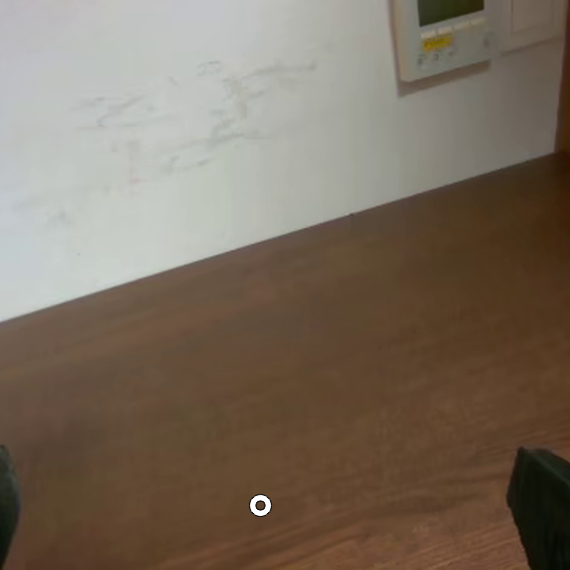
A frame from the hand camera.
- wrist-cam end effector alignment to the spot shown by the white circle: 0.5 cm to the left; 17.5 cm down.
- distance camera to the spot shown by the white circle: 30.3 cm.
